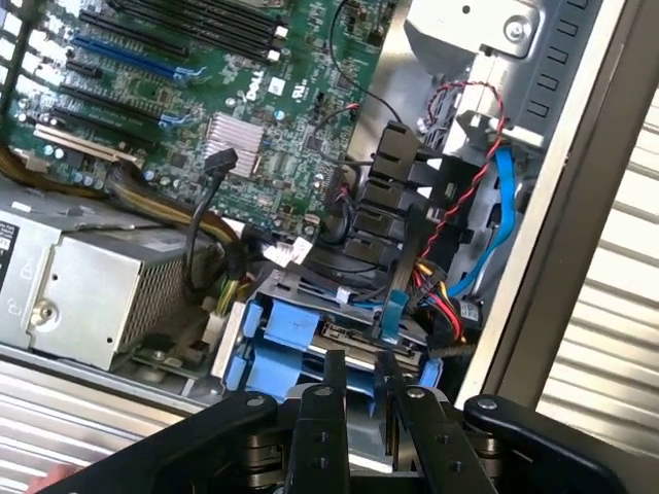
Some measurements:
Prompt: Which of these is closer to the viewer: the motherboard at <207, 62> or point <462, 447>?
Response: Point <462, 447>

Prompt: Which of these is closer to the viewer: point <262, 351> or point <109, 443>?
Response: Point <262, 351>

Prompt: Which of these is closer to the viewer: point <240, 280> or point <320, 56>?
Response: Point <240, 280>

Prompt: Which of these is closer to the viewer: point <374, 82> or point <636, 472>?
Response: Point <636, 472>

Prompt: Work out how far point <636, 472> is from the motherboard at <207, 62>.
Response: Approximately 37.7 centimeters

